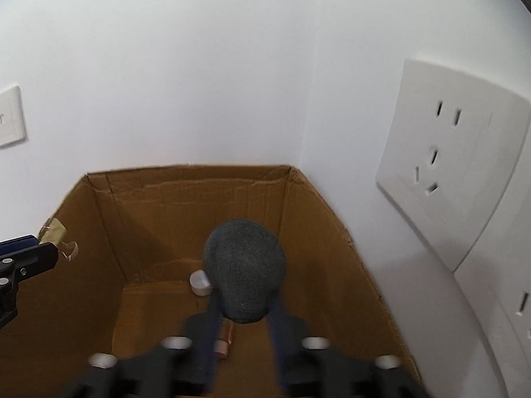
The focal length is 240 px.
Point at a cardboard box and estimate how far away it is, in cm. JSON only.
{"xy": [139, 226], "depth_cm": 32.8}
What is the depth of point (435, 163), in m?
0.088
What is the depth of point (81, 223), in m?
0.250
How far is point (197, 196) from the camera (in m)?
0.310
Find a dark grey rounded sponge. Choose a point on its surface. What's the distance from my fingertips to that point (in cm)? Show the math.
Where the fingertips would meet: pixel (245, 302), depth ≈ 12.9 cm
Dark grey rounded sponge: pixel (242, 258), depth ≈ 11.4 cm
Forward = object depth - fingertip depth = 11.4 - 12.9 = -1.5 cm
Right of the fingertips ≈ -0.1 cm
Down from the fingertips ≈ -2.5 cm
Distance = sqrt(forward^2 + right^2 + down^2) = sqrt((-1.5)^2 + (-0.1)^2 + (-2.5)^2) = 2.9 cm
